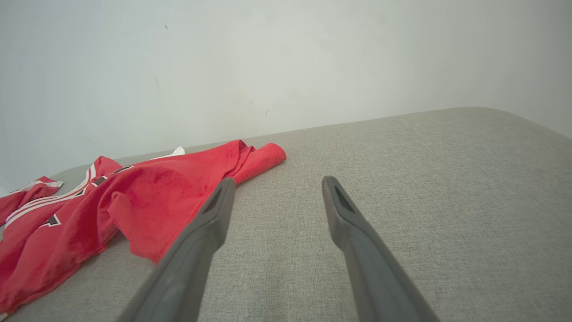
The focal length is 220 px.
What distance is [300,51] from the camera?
1.681ft

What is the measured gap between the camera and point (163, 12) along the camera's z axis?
488mm

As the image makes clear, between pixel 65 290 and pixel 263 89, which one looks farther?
pixel 263 89

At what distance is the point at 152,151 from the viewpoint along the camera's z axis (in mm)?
680

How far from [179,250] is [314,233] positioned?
152 mm

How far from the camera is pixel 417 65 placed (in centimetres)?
50.8

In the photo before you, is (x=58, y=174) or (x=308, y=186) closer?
(x=308, y=186)

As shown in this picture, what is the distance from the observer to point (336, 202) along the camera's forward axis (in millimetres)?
90

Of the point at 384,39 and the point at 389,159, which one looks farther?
the point at 384,39

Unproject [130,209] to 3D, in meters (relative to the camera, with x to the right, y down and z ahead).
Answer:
(-0.158, 0.032, 0.213)

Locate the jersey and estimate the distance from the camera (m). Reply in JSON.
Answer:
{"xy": [147, 197], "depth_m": 0.237}

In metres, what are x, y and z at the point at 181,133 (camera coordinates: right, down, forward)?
(-0.319, -0.132, 0.642)

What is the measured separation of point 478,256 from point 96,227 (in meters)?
0.36

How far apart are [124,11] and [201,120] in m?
0.30

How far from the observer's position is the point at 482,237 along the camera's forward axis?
6.83 inches

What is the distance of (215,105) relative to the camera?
0.59 meters

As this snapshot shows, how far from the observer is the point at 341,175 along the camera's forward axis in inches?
10.55

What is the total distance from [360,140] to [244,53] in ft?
1.23
